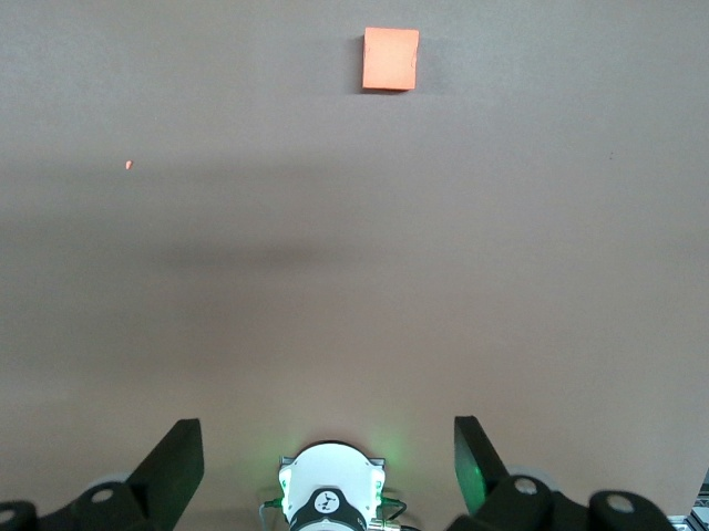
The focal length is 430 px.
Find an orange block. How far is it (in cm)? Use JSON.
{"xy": [390, 49], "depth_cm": 50.2}
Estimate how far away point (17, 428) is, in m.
0.744
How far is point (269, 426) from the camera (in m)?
0.737
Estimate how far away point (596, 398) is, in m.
0.709
